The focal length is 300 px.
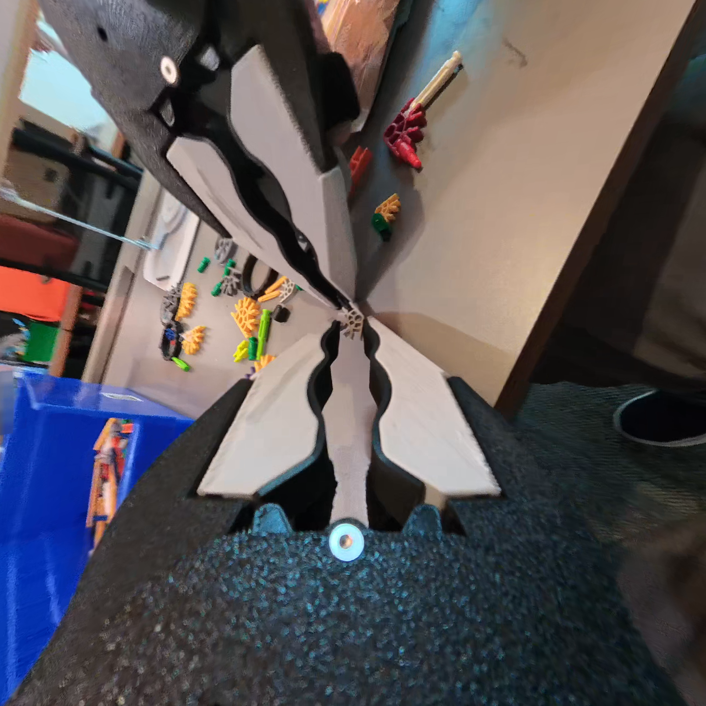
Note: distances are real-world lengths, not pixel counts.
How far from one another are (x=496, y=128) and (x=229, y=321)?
22.2cm

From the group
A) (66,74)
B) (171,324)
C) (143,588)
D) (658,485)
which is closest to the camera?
(143,588)

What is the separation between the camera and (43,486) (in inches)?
14.65

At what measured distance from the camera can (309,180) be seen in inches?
4.60

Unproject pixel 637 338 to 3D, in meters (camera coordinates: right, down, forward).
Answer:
(0.176, -0.009, 0.183)

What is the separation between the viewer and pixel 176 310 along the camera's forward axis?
0.330 metres

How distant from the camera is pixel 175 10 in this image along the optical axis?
9.1 cm

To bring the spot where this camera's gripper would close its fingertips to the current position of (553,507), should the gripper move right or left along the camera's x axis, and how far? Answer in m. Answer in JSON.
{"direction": "right", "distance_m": 0.041}

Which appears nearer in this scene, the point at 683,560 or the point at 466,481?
the point at 466,481

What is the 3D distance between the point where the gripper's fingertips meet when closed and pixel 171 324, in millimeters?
257

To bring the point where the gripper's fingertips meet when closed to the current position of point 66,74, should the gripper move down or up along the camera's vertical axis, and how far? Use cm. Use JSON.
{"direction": "up", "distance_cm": 381.6}

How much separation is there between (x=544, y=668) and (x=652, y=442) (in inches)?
28.62

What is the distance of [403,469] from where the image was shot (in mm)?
67

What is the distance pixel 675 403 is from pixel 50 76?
22.603ft

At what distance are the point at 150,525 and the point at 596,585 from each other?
0.080 meters

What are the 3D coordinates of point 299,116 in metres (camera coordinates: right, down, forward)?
(-0.019, -0.083, 0.103)

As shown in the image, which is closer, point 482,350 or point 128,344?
point 482,350

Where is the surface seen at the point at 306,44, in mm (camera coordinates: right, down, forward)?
(-15, -97, 93)

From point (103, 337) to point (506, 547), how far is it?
71.6 centimetres

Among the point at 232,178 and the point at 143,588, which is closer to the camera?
the point at 143,588

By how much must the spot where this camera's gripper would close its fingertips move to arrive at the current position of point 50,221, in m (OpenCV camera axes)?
(-1.102, -0.463, 0.927)

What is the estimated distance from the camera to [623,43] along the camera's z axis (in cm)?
10.4

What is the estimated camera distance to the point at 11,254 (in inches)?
40.56

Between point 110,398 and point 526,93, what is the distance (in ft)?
1.220

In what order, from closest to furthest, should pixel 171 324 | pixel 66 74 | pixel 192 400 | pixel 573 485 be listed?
pixel 192 400
pixel 171 324
pixel 573 485
pixel 66 74

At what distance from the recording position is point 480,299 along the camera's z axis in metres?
0.121

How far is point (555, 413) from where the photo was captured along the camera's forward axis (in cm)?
72.6
